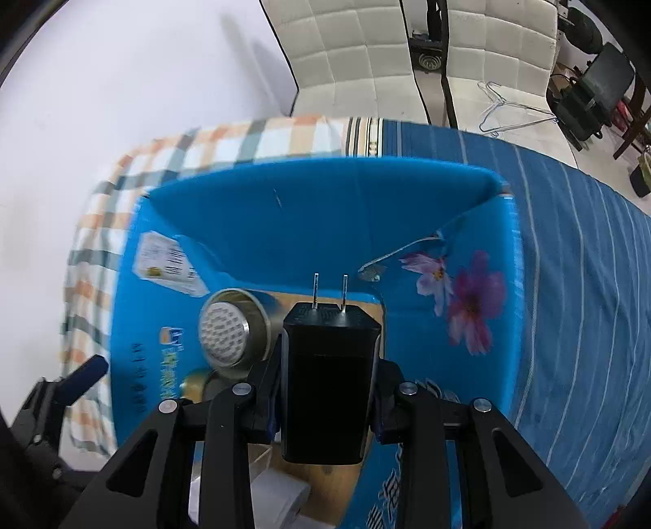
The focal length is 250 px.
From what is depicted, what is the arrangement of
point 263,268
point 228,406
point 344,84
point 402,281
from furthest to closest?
point 344,84 > point 263,268 > point 402,281 > point 228,406

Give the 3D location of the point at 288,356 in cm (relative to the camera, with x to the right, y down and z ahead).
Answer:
(-1.2, 2.6, 7.9)

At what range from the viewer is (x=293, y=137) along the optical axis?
0.25 m

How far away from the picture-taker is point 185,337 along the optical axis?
199 mm

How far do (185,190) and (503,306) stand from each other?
0.621ft

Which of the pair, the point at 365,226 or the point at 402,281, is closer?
the point at 365,226

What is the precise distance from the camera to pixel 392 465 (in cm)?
13.4

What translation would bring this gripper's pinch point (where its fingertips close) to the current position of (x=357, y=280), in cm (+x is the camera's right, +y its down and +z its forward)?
(2.3, -3.4, 5.1)

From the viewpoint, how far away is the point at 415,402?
0.224ft

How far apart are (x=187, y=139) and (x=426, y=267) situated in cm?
39.7

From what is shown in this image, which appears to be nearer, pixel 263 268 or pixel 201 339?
pixel 201 339

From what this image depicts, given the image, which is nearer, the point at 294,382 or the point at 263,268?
the point at 294,382

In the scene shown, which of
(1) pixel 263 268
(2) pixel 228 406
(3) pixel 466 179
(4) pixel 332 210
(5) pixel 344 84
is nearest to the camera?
(2) pixel 228 406

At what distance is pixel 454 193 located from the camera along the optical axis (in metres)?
0.10

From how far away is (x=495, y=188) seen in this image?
0.271 feet

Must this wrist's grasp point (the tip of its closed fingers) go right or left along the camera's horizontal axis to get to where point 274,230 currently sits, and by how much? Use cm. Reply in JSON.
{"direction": "left", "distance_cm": 3.3}

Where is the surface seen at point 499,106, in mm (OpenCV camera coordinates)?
(516, -501, 467)

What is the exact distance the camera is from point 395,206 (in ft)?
0.38

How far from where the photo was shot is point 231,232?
0.559 ft

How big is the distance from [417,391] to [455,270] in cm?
6.8

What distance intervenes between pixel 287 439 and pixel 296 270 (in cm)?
13.0

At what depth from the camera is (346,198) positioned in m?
0.12

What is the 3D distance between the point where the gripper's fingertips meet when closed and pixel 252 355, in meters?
0.06

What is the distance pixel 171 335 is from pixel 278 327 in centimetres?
10.4

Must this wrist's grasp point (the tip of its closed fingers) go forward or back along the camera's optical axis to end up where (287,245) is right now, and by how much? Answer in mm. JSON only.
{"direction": "forward", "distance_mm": 40}

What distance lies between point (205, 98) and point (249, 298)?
2.270 ft

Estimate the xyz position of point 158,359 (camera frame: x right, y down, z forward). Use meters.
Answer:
(-0.145, 0.073, 0.177)
